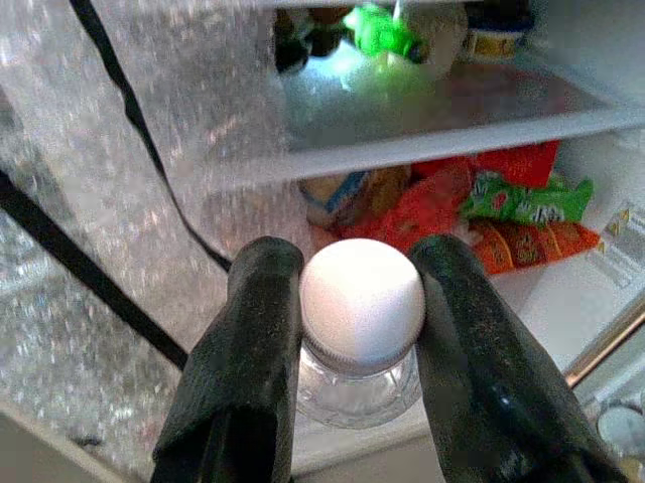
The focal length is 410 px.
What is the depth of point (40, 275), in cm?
17.5
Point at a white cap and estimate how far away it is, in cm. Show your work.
Pixel: (361, 289)
Endpoints: (356, 238), (370, 374)
Size in pixels = √((370 - 356)² + (374 - 238)²) = 137 px
True size ≈ 2.9 cm
Distance = focal length · true size / size in pixels = 410 · 2.9 / 137 = 8.7 cm
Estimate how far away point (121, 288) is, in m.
0.198
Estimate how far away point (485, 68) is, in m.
0.581
